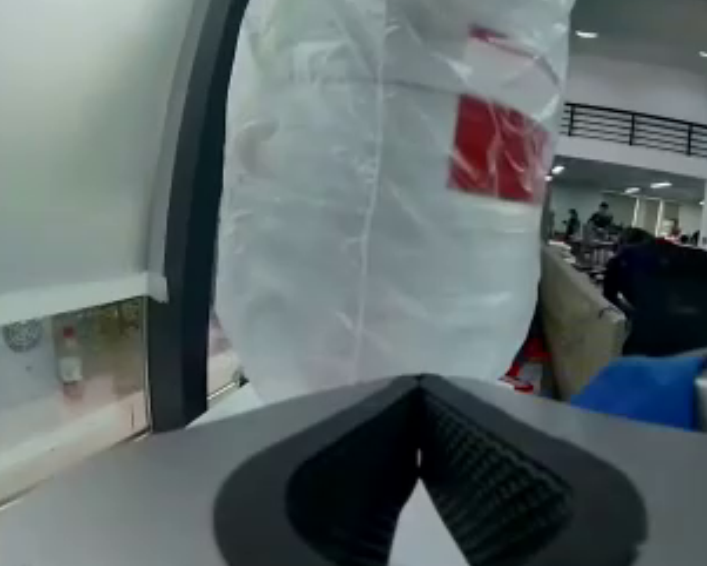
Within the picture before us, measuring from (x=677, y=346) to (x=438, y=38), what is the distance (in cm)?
209.1

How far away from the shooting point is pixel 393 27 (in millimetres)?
147

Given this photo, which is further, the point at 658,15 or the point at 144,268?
the point at 658,15

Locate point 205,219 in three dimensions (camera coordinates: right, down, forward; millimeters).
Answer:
(-298, -118, 695)

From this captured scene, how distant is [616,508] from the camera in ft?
0.150

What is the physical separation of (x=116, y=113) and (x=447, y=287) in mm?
680

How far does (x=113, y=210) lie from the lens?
0.624 m

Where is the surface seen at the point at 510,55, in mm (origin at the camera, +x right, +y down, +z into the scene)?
(87, -129, 160)

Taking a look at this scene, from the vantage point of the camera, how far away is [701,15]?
1.389 metres

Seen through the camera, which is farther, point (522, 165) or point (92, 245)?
point (92, 245)

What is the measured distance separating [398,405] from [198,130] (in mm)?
682

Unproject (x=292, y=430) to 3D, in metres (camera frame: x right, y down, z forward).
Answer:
(-0.014, 0.034, 0.083)

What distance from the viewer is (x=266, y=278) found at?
7.64 inches

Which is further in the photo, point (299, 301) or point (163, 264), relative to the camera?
point (163, 264)

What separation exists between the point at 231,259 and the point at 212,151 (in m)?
0.553

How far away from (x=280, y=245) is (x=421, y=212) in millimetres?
76

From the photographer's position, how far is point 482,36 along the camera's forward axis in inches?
5.98

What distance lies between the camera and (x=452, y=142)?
17.0 centimetres

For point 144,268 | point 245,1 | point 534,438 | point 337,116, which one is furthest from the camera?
point 144,268

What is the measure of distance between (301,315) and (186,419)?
0.745 metres

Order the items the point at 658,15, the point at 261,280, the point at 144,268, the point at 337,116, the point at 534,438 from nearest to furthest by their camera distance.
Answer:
the point at 534,438, the point at 337,116, the point at 261,280, the point at 144,268, the point at 658,15

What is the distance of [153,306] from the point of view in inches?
29.36

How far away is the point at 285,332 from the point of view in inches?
7.69
